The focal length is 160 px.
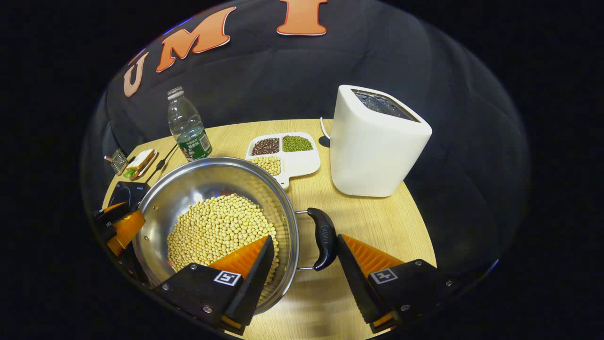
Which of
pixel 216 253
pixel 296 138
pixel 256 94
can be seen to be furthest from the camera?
pixel 256 94

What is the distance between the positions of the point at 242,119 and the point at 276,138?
259mm

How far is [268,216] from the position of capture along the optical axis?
0.631 feet

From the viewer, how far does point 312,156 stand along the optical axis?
11.63 inches

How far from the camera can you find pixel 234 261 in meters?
0.088

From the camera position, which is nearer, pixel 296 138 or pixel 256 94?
pixel 296 138

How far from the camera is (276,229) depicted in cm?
17.9

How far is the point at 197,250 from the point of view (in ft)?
0.493

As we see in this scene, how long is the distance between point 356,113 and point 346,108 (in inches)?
1.45

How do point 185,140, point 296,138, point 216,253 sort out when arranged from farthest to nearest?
point 296,138, point 185,140, point 216,253

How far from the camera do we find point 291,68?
0.368m

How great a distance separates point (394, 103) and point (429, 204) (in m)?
0.580

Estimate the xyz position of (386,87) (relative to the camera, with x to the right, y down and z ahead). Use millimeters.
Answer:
(300, -349, 397)

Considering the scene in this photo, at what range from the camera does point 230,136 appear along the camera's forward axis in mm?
398

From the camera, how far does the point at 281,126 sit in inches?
16.94

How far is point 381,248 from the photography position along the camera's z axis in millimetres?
169

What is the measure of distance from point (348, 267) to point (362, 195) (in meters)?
0.150

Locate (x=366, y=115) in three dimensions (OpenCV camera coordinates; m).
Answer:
(0.069, -0.072, 0.144)

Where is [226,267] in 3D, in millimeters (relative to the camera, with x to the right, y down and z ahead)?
(-54, 75, 77)

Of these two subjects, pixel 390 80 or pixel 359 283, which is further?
pixel 390 80

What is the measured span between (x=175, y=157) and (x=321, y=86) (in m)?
0.525

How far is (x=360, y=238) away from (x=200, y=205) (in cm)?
25.6

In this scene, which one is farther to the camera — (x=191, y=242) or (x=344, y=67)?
(x=344, y=67)
